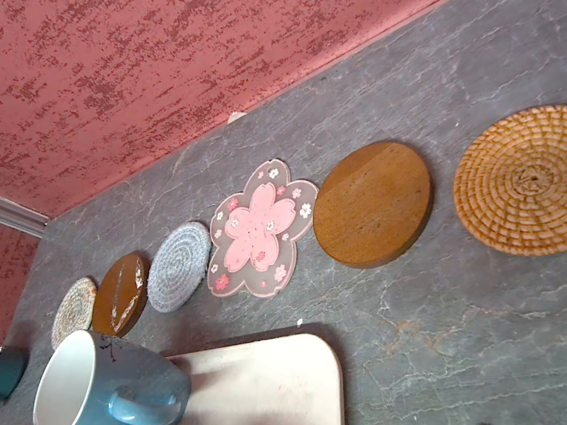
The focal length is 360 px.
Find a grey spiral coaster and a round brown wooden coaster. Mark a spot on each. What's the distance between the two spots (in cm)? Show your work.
Grey spiral coaster: pixel (180, 259), depth: about 43.6 cm
Round brown wooden coaster: pixel (372, 210), depth: about 30.4 cm
Difference across the image: about 21.7 cm
Depth difference = 43.6 - 30.4 = 13.2 cm
Straight-line distance = sqrt(difference across the image^2 + depth difference^2) = sqrt(21.7^2 + 13.2^2) = 25.4 cm
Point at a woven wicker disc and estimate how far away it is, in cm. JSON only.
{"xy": [546, 175], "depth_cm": 24.5}
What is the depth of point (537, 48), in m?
0.286
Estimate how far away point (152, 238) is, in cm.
50.5
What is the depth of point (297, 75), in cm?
45.5
